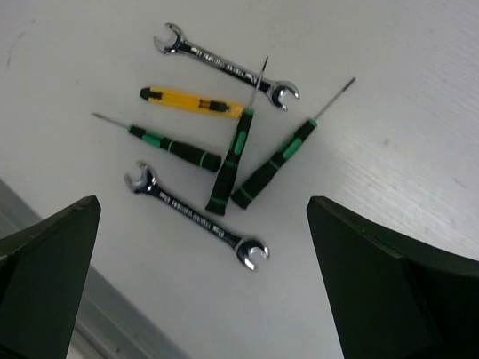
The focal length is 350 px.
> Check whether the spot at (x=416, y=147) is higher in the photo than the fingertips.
Yes.
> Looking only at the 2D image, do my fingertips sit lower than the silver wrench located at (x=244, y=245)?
No.
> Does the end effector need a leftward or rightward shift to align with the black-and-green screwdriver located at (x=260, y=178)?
Right.
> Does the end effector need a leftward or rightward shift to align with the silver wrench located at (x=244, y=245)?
Right.
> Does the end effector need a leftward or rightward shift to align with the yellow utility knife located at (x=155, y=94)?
Left.
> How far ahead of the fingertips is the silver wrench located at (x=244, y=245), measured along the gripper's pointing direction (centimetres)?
About 6.3 cm along the axis.
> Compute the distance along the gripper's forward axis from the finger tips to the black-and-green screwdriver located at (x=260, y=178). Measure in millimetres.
Something like 102 mm.
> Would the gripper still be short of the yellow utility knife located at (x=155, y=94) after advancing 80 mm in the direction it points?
Yes
